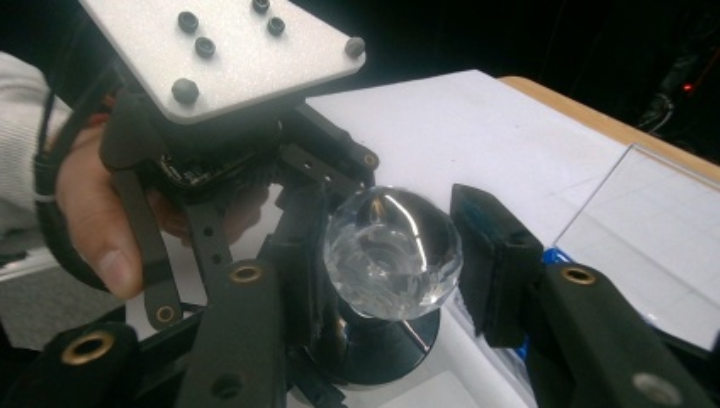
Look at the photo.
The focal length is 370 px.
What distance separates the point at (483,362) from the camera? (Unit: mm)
208
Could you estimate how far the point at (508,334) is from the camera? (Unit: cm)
8.1
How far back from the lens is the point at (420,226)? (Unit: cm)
8.8
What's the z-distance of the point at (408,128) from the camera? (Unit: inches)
16.5
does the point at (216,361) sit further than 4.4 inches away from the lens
nope
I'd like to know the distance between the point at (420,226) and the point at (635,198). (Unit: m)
0.344
